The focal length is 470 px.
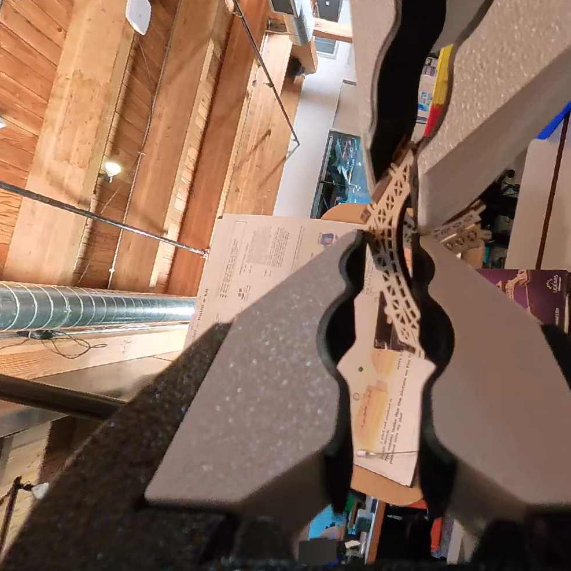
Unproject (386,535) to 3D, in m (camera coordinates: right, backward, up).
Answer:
(0.425, -1.821, -1.005)

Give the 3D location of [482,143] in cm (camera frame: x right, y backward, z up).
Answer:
(4.3, -9.3, 3.1)

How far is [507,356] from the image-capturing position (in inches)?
3.18

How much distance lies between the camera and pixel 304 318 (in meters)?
0.099

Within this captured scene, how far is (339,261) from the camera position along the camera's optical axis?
11.7cm

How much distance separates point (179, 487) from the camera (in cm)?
7.0

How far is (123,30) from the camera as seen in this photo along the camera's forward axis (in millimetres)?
3628

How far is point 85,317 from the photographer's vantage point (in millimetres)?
3211

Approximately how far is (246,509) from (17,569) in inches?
1.06

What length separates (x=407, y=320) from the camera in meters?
0.131

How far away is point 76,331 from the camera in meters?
3.658

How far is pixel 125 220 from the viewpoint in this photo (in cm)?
481.2

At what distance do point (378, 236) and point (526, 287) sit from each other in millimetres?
354

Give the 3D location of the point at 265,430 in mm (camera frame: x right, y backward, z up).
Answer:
(-2, -76, -23)
